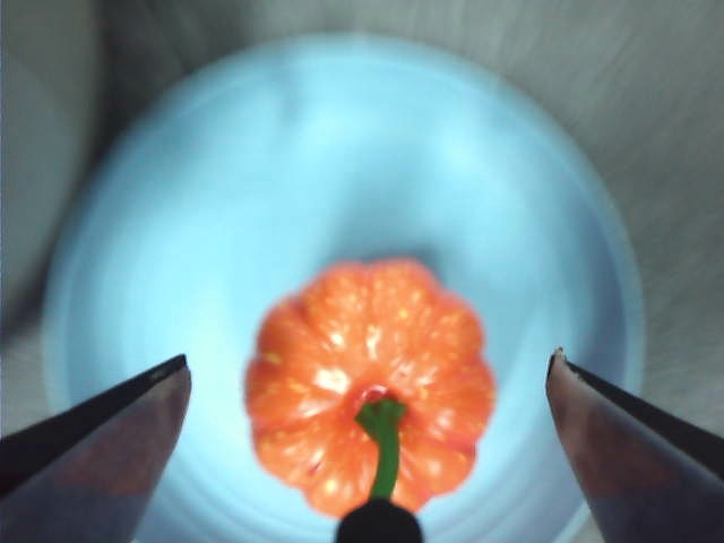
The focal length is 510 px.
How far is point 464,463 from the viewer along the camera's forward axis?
0.147m

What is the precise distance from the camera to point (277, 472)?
14.8cm

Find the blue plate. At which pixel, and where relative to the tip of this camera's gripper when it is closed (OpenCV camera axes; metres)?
[339,147], offset (-0.012, -0.074, 0.067)

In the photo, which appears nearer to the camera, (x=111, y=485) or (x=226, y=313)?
(x=111, y=485)

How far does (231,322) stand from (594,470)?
0.139m

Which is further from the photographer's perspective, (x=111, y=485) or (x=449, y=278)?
(x=449, y=278)

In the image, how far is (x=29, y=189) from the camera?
0.515 feet

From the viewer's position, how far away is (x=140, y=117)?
0.206 m

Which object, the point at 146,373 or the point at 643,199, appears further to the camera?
the point at 643,199

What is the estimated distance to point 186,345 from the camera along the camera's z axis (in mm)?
200

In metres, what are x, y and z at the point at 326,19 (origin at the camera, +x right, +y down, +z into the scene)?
(-0.018, -0.101, 0.207)

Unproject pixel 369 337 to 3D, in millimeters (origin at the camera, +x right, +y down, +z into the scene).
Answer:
(-1, 19, 144)

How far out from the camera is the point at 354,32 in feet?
0.678

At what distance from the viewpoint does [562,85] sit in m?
0.205

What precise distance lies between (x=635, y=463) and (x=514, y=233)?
11.1 centimetres

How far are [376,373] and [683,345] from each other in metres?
0.133

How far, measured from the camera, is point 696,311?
0.658 ft

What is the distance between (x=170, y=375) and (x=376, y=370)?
0.055 m

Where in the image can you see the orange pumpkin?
(372,386)
